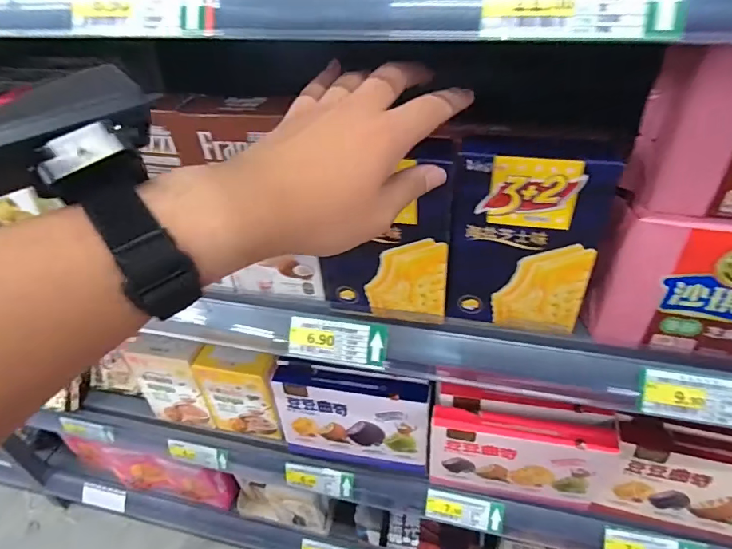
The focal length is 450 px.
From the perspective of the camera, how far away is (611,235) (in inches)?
13.25

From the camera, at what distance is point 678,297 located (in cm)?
32.0

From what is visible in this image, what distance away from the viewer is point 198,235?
0.19m

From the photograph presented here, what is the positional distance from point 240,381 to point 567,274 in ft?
1.33

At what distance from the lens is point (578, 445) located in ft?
1.44

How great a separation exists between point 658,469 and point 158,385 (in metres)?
0.61

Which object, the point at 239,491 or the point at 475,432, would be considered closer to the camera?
the point at 475,432

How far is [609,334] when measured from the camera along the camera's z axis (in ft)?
1.20

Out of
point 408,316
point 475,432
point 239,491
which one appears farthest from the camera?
point 239,491

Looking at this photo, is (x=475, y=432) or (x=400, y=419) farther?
(x=400, y=419)

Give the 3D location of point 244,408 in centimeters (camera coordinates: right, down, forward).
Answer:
(-15.9, 17.6, 59.7)

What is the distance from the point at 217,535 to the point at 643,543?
712 mm

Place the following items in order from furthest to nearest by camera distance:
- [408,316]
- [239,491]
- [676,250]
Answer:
[239,491], [408,316], [676,250]

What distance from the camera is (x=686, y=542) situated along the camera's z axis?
49.4 centimetres

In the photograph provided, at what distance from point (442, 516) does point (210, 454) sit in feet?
1.07

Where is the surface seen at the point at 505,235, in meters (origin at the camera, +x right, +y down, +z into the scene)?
(0.105, -0.029, 0.333)

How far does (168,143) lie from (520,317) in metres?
0.32

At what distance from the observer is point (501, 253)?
344 millimetres

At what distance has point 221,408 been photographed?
2.002ft

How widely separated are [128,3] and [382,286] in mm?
259

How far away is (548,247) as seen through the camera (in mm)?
330

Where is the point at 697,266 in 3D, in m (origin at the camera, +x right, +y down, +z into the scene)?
(0.230, -0.006, 0.302)

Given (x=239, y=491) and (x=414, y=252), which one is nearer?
(x=414, y=252)
